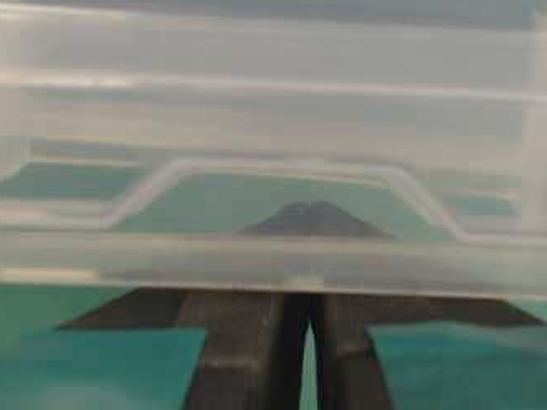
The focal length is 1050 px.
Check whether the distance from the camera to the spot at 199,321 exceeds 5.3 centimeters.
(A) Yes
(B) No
A
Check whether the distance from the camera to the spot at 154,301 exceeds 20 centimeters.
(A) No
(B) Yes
A
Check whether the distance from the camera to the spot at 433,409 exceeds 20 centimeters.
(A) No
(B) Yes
A
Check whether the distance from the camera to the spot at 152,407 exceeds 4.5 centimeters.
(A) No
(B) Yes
B
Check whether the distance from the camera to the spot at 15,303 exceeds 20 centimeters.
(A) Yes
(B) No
A
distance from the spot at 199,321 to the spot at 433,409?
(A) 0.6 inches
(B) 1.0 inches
B
